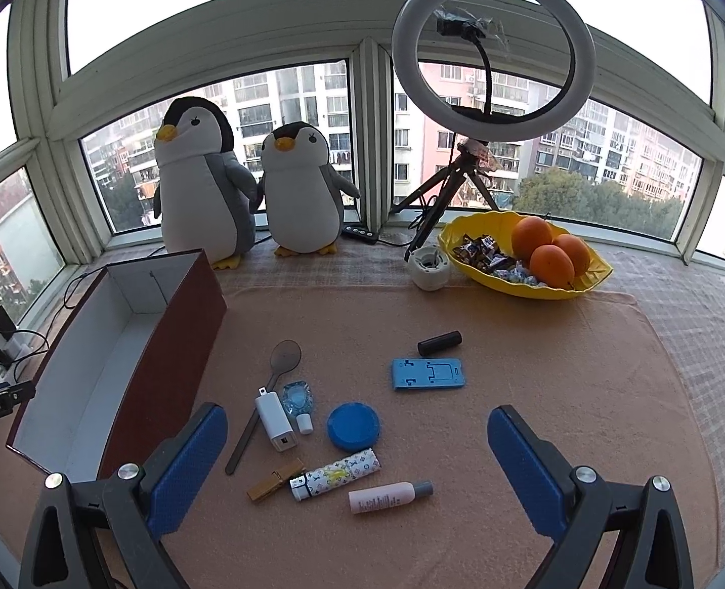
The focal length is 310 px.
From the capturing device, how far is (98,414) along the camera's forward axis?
0.274m

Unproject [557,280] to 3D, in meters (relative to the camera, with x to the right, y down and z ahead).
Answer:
(0.282, -0.025, 0.388)

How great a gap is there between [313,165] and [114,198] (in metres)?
0.552

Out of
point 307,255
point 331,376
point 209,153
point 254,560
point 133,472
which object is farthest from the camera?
point 307,255

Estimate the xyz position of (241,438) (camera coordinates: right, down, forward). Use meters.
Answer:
(-0.121, 0.143, 0.271)

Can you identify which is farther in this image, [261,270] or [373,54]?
[261,270]

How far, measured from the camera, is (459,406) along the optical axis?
0.297 m

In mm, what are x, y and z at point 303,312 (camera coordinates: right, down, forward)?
(-78, 23, 408)

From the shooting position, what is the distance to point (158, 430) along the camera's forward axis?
0.225 meters

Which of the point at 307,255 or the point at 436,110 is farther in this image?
the point at 307,255

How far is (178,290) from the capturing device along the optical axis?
0.293 metres

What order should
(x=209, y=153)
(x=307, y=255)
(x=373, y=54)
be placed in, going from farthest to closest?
(x=307, y=255) > (x=209, y=153) > (x=373, y=54)

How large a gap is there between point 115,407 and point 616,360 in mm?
671

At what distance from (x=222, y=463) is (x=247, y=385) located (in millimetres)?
95

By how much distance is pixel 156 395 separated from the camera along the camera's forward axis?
9.16 inches

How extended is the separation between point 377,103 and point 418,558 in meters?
0.560

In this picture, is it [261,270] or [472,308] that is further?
[261,270]

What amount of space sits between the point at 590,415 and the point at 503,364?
12.9 cm

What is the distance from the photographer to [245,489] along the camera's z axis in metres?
0.233

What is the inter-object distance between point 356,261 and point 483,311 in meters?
0.210

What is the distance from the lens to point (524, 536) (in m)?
0.184

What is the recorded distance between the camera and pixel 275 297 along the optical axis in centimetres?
43.3

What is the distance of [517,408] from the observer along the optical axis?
28.8cm
